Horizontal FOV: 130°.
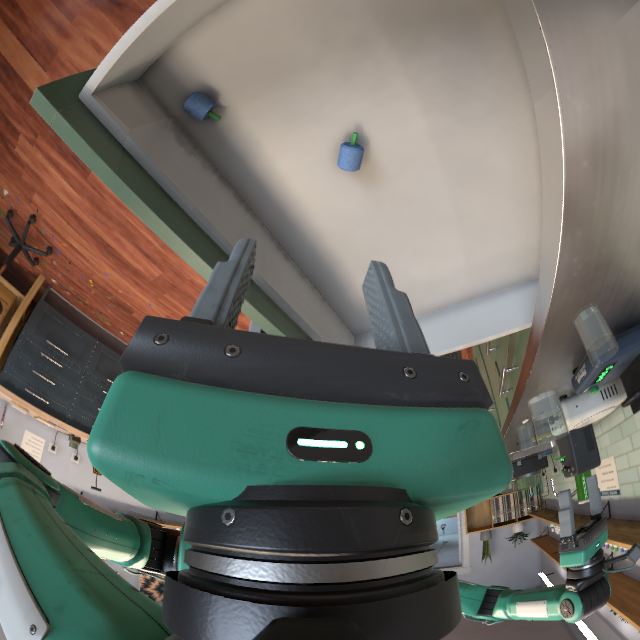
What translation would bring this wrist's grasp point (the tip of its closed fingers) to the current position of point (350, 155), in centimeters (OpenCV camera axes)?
(3.4, -12.5, 7.7)

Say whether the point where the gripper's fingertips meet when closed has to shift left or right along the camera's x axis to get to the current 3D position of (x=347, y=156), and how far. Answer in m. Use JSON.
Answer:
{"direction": "right", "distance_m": 0.031}

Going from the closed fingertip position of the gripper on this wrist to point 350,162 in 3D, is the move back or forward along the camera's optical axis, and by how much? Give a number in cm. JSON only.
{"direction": "forward", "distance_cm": 8.3}

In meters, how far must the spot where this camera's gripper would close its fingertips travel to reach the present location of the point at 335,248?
0.21

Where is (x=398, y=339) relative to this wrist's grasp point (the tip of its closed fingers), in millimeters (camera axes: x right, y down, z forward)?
(36, 41, -51)

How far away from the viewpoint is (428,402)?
0.235ft

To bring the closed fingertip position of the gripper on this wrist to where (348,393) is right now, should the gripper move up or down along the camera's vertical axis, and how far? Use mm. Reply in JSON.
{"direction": "down", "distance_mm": 51}

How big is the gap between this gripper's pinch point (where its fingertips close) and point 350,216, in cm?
18.8

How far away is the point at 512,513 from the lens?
2104 millimetres

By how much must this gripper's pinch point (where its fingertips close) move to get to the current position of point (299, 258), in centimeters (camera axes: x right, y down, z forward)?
(-2.3, -5.0, 21.3)

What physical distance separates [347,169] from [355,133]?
0.125ft

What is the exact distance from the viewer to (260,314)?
298mm

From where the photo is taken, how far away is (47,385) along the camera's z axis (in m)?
1.26

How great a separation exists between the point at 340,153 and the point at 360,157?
20 mm

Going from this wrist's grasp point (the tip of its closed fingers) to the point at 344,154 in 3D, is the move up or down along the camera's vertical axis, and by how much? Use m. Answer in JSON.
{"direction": "up", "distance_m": 0.127}

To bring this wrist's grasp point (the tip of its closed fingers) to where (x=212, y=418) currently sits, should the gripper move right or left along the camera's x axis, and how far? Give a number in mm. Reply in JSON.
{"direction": "left", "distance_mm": 18}

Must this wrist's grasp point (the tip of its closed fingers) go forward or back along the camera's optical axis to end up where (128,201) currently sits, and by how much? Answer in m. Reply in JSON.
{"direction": "forward", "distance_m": 0.021}

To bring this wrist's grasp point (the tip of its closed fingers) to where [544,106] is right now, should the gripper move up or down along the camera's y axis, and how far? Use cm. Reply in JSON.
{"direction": "up", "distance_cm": 10.0}

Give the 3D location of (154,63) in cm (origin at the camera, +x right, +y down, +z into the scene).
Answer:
(-16.3, -25.3, 16.0)
